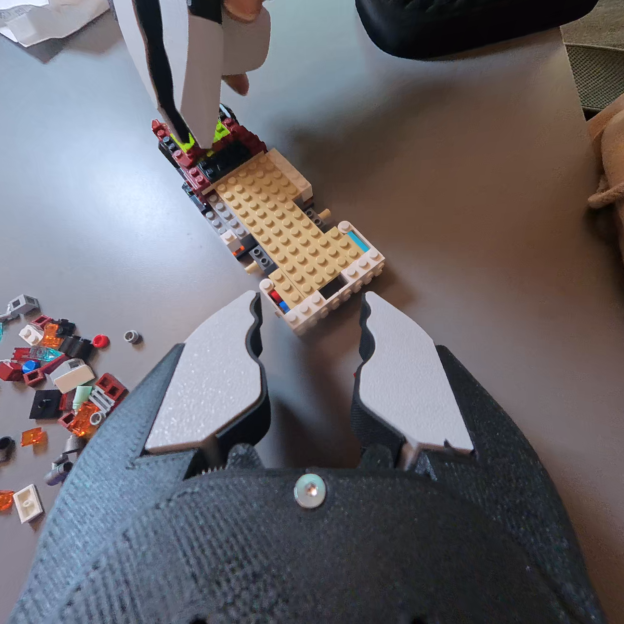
(1) In this picture, how far from the camera is the point at 328,149?
Solution: 0.193 meters
(2) What's the depth to the point at 621,554?
Solution: 0.114 meters
(3) Give the depth of the point at 138,336 relative to the camera.
Solution: 0.163 meters
(4) Need the camera-distance difference: the point at 492,50 minus the point at 186,115.
Solution: 0.066 meters
(5) Estimate the true distance between the point at 186,115 and the point at 328,149.
Solution: 0.097 meters
